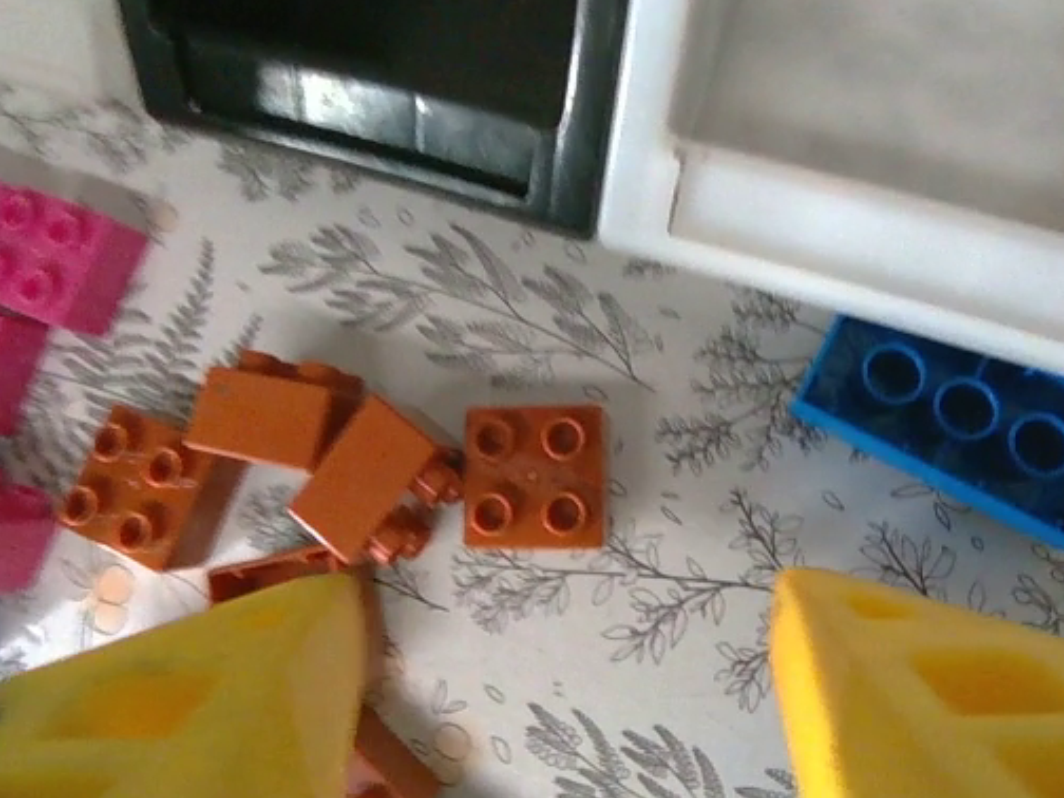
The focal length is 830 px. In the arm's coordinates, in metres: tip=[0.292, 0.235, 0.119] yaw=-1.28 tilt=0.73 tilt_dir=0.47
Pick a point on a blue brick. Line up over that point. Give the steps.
Blue brick: pixel (1027, 446)
Where the gripper would land: (634, 570)
Offset right in the image ~ 0.085 m
Offset up in the image ~ 0.025 m
Image right, in the arm's axes = (cos(yaw), sin(yaw)) = (cos(-1.28), sin(-1.28)) = (0.287, -0.958)
Image up, in the arm's axes = (-sin(yaw), cos(yaw)) = (0.958, 0.287)
Move = offset right * image right + offset up * image up = 0.085 * (0.287, -0.958) + 0.025 * (0.958, 0.287) = (0.048, -0.074) m
Target = tip + move = (0.292, 0.235) + (0.048, -0.074) = (0.340, 0.161) m
Distance to move = sqrt(0.048**2 + (-0.074)**2) = 0.088 m
Already lined up (within 0.02 m)? 0.088 >= 0.02, so no
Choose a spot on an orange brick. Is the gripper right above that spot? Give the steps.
Orange brick: pixel (535, 457)
Where the gripper would land: (634, 570)
Offset right in the image ~ -0.019 m
Offset up in the image ~ 0.026 m
Image right, in the arm's axes = (cos(yaw), sin(yaw)) = (cos(-1.28), sin(-1.28)) = (0.287, -0.958)
Image up, in the arm's axes = (-sin(yaw), cos(yaw)) = (0.958, 0.287)
Move = offset right * image right + offset up * image up = -0.019 * (0.287, -0.958) + 0.026 * (0.958, 0.287) = (0.019, 0.026) m
Target = tip + move = (0.292, 0.235) + (0.019, 0.026) = (0.311, 0.261) m
Distance to move = sqrt(0.019**2 + 0.026**2) = 0.032 m
Lined up (within 0.02 m)? 0.032 >= 0.02, so no
